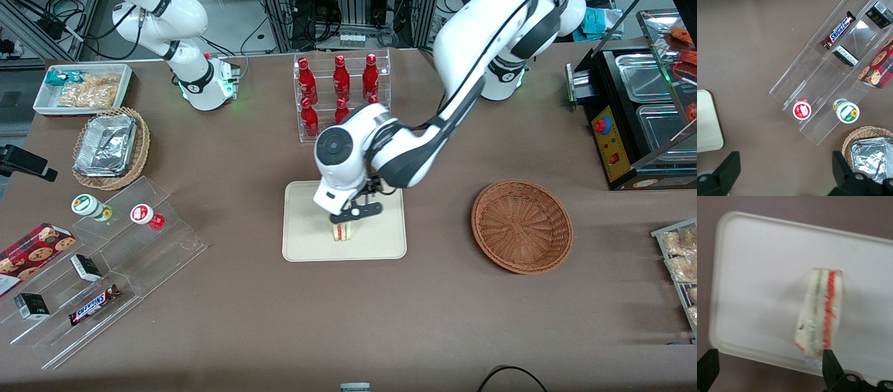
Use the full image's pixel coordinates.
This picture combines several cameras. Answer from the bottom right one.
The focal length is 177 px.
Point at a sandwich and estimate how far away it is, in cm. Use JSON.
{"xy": [820, 313], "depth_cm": 28.7}
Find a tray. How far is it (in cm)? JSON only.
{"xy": [751, 274], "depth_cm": 31.8}
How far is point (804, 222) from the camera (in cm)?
28.8
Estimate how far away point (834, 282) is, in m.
0.29
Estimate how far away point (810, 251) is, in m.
0.30
